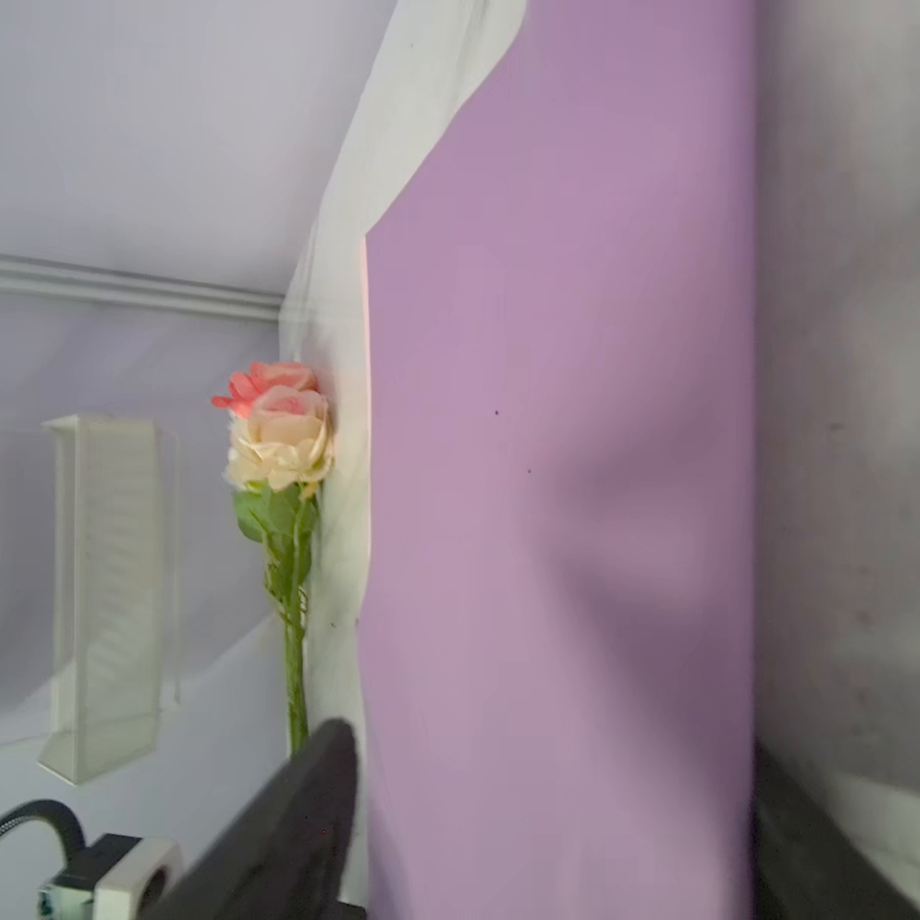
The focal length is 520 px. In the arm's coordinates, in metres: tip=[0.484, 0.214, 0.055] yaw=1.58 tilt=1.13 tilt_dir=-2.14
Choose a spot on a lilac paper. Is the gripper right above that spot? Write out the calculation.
Lilac paper: at (554, 653)
Going straight down, the gripper lands at: (637, 704)
Offset right in the picture ≈ -0.027 m
Offset up in the picture ≈ 0.003 m
Picture right, in the arm's axes = (cos(yaw), sin(yaw)) = (cos(1.58), sin(1.58)) = (-0.009, 1.000)
Picture up, in the arm's axes = (-sin(yaw), cos(yaw)) = (-1.000, -0.009)
Move = offset right × picture right + offset up × picture up = -0.027 × (-0.009, 1.000) + 0.003 × (-1.000, -0.009) = (-0.003, -0.027) m
Target = tip + move = (0.484, 0.214) + (-0.003, -0.027) = (0.481, 0.187) m
Length of the move = √((-0.003)² + (-0.027)²) = 0.027 m
Lined up (within 0.02 m)? 0.027 ≥ 0.02, so no
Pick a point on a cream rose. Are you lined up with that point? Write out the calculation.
Cream rose: at (283, 435)
Going straight down, the gripper lands at: (637, 704)
Offset right in the picture ≈ -0.318 m
Offset up in the picture ≈ 0.072 m
Picture right, in the arm's axes = (cos(yaw), sin(yaw)) = (cos(1.58), sin(1.58)) = (-0.009, 1.000)
Picture up, in the arm's axes = (-sin(yaw), cos(yaw)) = (-1.000, -0.009)
Move = offset right × picture right + offset up × picture up = -0.318 × (-0.009, 1.000) + 0.072 × (-1.000, -0.009) = (-0.069, -0.319) m
Target = tip + move = (0.484, 0.214) + (-0.069, -0.319) = (0.415, -0.105) m
Length of the move = √((-0.069)² + (-0.319)²) = 0.326 m
Lined up (within 0.02 m)? 0.326 ≥ 0.02, so no
